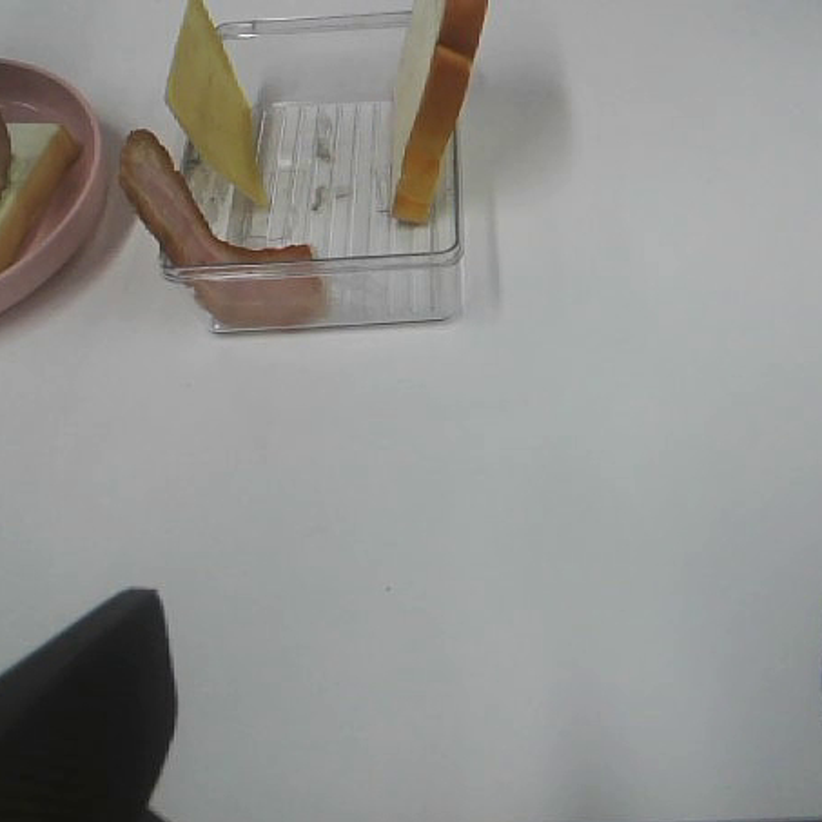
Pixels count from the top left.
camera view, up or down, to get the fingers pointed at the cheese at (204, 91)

Seen from the hand camera, aiming at the cheese at (204, 91) calls for a shift up.

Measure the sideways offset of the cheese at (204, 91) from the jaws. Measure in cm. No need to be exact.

To line the gripper up with the cheese at (204, 91), it needs to move 13 cm left.

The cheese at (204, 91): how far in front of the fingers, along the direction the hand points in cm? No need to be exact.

Measured along the approach axis, the fingertips are short of the cheese at (204, 91) by 38 cm.

